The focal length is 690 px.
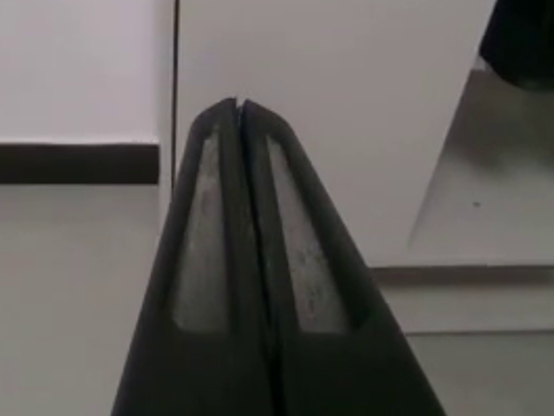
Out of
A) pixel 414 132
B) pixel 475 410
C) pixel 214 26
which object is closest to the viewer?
pixel 214 26

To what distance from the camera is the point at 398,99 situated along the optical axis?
68.0cm

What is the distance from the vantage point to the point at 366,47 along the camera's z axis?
2.060ft

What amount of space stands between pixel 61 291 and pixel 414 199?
0.501 meters

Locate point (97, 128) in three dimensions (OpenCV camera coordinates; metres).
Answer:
(-0.280, -0.124, 1.027)

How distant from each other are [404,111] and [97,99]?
0.497m

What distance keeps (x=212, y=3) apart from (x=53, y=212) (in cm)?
57.7

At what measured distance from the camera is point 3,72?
36.68 inches

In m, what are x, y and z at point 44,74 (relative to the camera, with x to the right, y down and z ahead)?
(-0.338, -0.195, 0.945)

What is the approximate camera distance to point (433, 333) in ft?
3.287

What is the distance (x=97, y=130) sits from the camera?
1030 millimetres

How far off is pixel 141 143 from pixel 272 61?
1.607 ft

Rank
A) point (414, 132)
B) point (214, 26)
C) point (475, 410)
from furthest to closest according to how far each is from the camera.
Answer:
point (475, 410) → point (414, 132) → point (214, 26)

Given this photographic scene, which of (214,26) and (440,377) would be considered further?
(440,377)

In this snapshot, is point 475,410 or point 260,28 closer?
point 260,28

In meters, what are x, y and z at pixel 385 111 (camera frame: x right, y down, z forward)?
(0.104, -0.096, 0.688)

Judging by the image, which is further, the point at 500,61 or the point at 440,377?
the point at 440,377

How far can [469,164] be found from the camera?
1.008m

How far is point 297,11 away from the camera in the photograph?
23.03 inches

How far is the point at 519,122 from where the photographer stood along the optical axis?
1.067 meters

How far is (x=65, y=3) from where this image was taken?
2.858ft

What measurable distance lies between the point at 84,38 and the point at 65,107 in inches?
4.99

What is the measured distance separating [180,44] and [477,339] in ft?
2.115
